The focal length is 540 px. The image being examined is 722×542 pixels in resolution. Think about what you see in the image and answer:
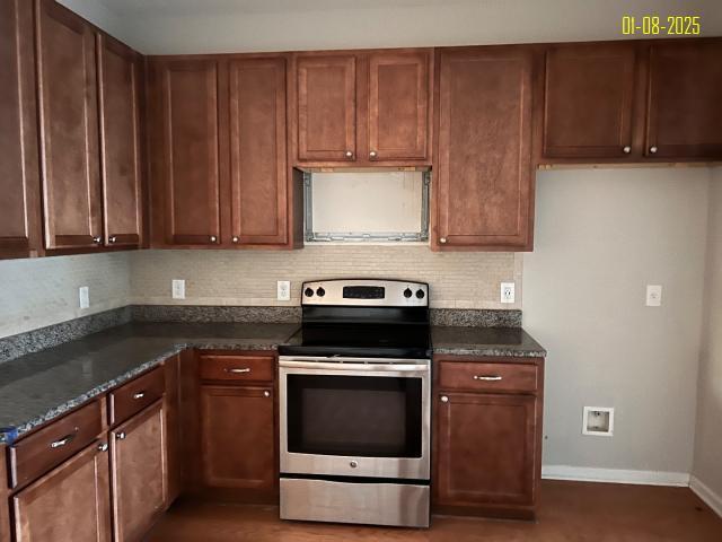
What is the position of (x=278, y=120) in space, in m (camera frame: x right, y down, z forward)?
(-0.42, -0.76, 2.74)

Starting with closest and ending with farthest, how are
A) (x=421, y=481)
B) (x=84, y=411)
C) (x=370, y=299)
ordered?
(x=84, y=411)
(x=421, y=481)
(x=370, y=299)

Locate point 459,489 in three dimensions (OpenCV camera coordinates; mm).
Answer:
(466, 1031, 2559)

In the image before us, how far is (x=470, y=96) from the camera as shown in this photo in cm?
262

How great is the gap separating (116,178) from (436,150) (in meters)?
1.52

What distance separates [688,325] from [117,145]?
10.0ft

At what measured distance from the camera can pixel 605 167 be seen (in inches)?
110

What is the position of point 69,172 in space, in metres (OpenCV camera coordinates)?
(-1.16, -0.39, 2.15)

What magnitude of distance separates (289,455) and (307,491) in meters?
0.19

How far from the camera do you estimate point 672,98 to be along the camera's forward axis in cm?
253

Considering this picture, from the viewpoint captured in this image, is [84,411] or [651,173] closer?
[84,411]

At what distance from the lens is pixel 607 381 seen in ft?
9.82

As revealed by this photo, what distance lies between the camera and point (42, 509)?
163cm

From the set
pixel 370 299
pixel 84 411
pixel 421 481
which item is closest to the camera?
pixel 84 411

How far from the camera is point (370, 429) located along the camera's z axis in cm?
253

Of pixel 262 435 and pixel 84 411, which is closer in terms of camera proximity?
pixel 84 411

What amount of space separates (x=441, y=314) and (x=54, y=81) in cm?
210

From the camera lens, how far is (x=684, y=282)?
2896 mm

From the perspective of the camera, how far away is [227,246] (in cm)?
283

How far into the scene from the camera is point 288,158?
2.74 m

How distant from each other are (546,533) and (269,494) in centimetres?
134

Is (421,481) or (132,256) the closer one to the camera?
(421,481)

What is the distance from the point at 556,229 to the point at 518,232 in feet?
1.34
